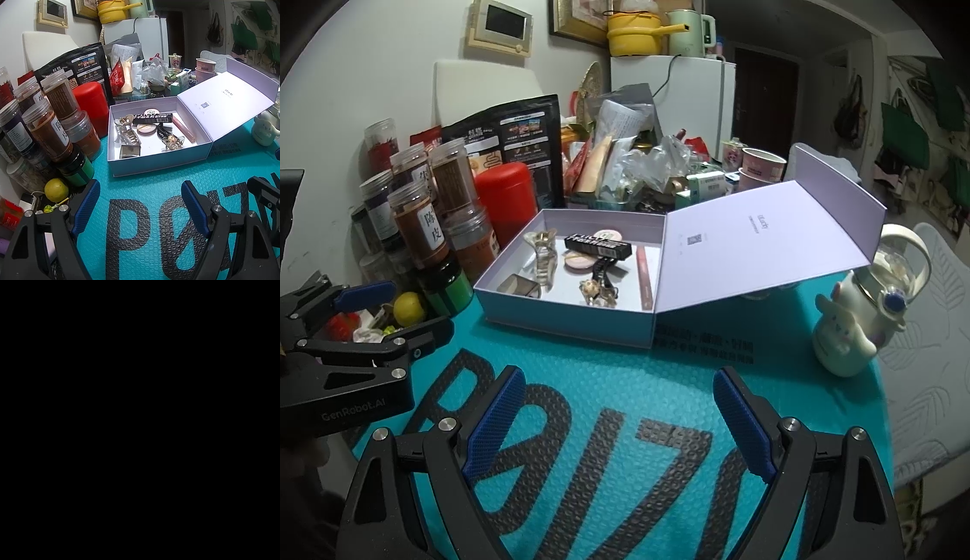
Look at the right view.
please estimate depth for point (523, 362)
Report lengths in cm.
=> 28.4 cm
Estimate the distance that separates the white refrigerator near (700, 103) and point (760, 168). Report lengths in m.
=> 0.696 m
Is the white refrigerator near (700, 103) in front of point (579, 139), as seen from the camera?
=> no
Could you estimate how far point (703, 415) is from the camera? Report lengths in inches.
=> 9.1 in
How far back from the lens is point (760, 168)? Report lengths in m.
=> 0.386 m
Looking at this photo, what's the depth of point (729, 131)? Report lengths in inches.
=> 34.1 in
